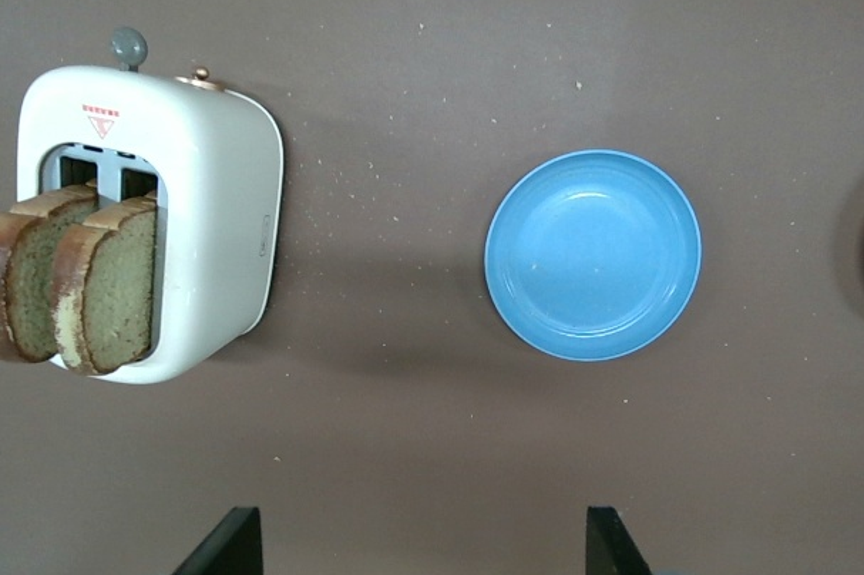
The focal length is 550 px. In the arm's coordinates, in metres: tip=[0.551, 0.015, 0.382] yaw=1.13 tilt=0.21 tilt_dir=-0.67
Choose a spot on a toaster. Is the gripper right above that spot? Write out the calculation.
Toaster: at (131, 131)
Where the gripper would land: (468, 256)
Offset right in the image: about -0.213 m
Offset up in the image: about 0.119 m
Image right, in the arm's axes = (cos(yaw), sin(yaw)) = (cos(1.13), sin(1.13)) = (0.427, 0.904)
Image up, in the arm's axes = (-sin(yaw), cos(yaw)) = (-0.904, 0.427)
Move = offset right * image right + offset up * image up = -0.213 * (0.427, 0.904) + 0.119 * (-0.904, 0.427) = (-0.199, -0.142) m
New position = tip + move = (0.551, 0.015) + (-0.199, -0.142) = (0.352, -0.127) m
Distance to move = sqrt((-0.199)^2 + (-0.142)^2) = 0.244 m
Lined up (within 0.02 m)? 0.244 >= 0.02, so no
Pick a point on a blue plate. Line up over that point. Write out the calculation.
Blue plate: at (592, 256)
Where the gripper would land: (468, 256)
Offset right in the image: about 0.119 m
Offset up in the image: about 0.000 m
Image right, in the arm's axes = (cos(yaw), sin(yaw)) = (cos(1.13), sin(1.13)) = (0.427, 0.904)
Image up, in the arm's axes = (-sin(yaw), cos(yaw)) = (-0.904, 0.427)
Move = offset right * image right + offset up * image up = 0.119 * (0.427, 0.904) + 0.000 * (-0.904, 0.427) = (0.051, 0.108) m
New position = tip + move = (0.551, 0.015) + (0.051, 0.108) = (0.602, 0.123) m
Distance to move = sqrt(0.051^2 + 0.108^2) = 0.119 m
Lined up before moving (within 0.02 m)? 0.119 >= 0.02, so no
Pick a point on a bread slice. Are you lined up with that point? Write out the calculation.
Bread slice: at (33, 225)
Where the gripper would land: (468, 256)
Offset right in the image: about -0.252 m
Offset up in the image: about 0.066 m
Image right, in the arm's axes = (cos(yaw), sin(yaw)) = (cos(1.13), sin(1.13)) = (0.427, 0.904)
Image up, in the arm's axes = (-sin(yaw), cos(yaw)) = (-0.904, 0.427)
Move = offset right * image right + offset up * image up = -0.252 * (0.427, 0.904) + 0.066 * (-0.904, 0.427) = (-0.167, -0.200) m
New position = tip + move = (0.551, 0.015) + (-0.167, -0.200) = (0.384, -0.185) m
Distance to move = sqrt((-0.167)^2 + (-0.200)^2) = 0.261 m
Lined up (within 0.02 m)? 0.261 >= 0.02, so no
